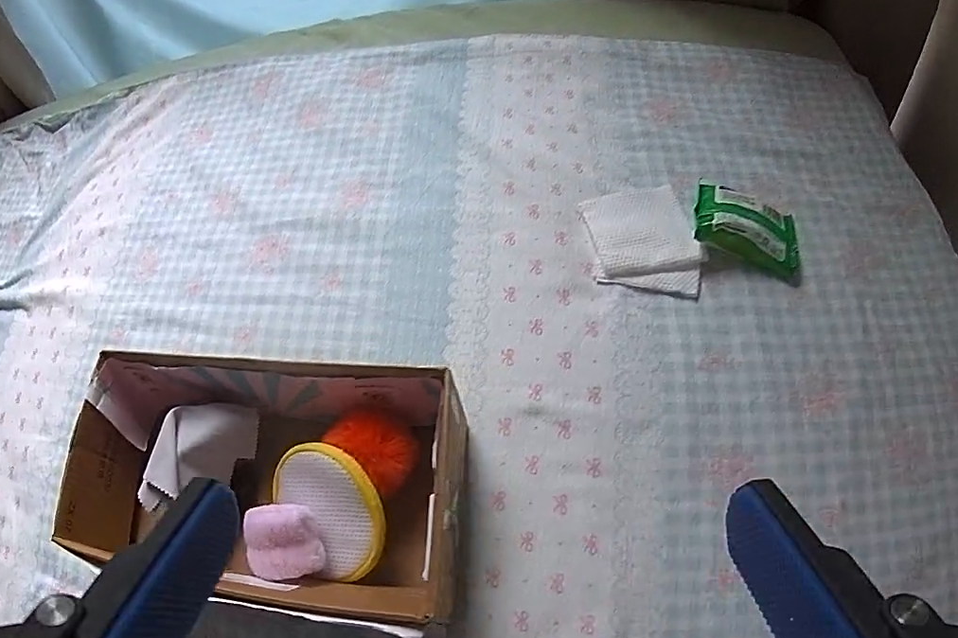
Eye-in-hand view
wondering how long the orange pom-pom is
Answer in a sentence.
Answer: Physically, the orange pom-pom is about 2.5 in in length.
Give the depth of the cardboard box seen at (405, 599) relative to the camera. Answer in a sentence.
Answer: The cardboard box seen at (405, 599) is at a depth of 13.8 in.
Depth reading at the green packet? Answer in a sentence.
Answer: The green packet is at a depth of 18.7 in.
